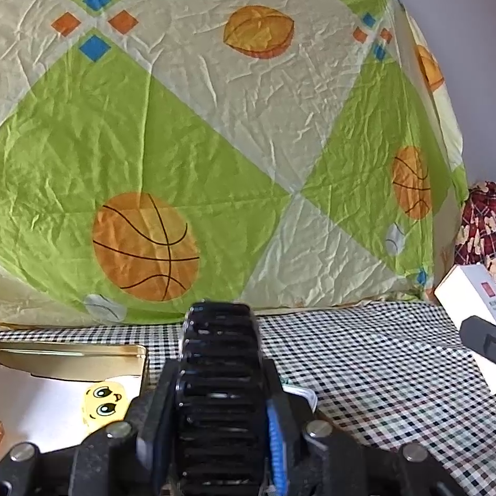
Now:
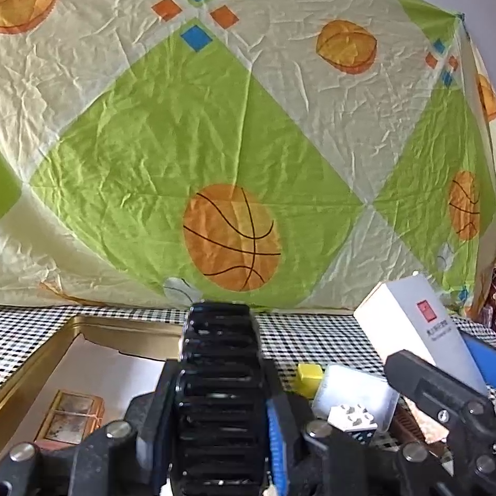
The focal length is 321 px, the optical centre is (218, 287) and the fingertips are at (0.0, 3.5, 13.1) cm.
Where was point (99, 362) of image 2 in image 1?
[12, 385]
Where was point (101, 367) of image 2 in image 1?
[13, 389]
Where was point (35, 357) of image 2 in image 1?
out of view
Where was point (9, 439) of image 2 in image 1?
out of view
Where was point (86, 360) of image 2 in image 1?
out of view
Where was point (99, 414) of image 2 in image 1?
out of view
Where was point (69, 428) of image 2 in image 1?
out of view
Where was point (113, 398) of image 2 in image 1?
[17, 420]
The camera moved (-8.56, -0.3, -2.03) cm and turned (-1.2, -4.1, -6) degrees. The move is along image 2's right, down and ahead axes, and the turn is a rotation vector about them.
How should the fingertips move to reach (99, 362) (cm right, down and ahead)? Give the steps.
In image 1: (12, 385)
Lens distortion: too large to triangulate
Depth by eye ≈ 31.6 cm
Right of the camera ≈ -12.5 cm
Down from the camera ≈ 8.0 cm
Offset = (right, down, depth) − fingertips = (-12.5, 8.0, 31.6) − (0.0, 3.5, 13.1) = (-12.5, 4.5, 18.5) cm
Would the fingertips close on that exact spot? no
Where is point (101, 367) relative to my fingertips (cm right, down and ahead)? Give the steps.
In image 1: (13, 389)
Lens distortion: too large to triangulate
Depth by eye ≈ 31.1 cm
Right of the camera ≈ -12.1 cm
Down from the camera ≈ 8.3 cm
Offset = (right, down, depth) − fingertips = (-12.1, 8.3, 31.1) − (0.0, 3.5, 13.1) = (-12.1, 4.8, 18.0) cm
Would the fingertips close on that exact spot? no
